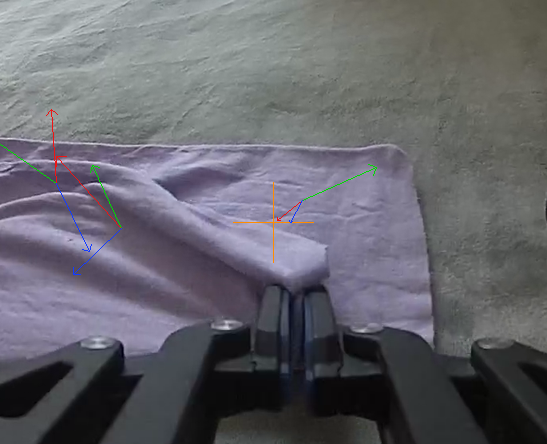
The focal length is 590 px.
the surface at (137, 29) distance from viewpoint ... 38 centimeters
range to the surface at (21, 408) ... 8 centimeters
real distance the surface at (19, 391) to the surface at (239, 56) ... 26 centimeters
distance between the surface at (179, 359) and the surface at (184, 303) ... 8 centimeters
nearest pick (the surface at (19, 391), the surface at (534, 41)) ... the surface at (19, 391)
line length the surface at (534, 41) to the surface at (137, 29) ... 25 centimeters
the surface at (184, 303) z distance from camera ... 17 centimeters
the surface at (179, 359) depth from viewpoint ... 9 centimeters
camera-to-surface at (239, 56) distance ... 31 centimeters
